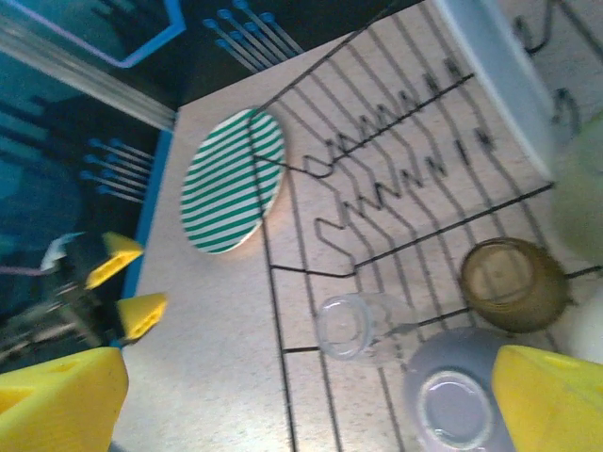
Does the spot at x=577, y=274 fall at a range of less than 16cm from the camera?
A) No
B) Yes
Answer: A) No
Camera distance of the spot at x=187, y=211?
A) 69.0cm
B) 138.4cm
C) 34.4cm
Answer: A) 69.0cm
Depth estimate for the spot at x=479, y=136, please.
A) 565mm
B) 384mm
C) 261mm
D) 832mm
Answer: B) 384mm
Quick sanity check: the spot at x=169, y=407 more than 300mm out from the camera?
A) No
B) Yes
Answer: B) Yes
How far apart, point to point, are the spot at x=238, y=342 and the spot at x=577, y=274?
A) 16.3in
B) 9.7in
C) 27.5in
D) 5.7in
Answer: A) 16.3in
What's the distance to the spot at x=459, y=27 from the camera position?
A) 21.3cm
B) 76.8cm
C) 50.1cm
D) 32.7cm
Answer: A) 21.3cm
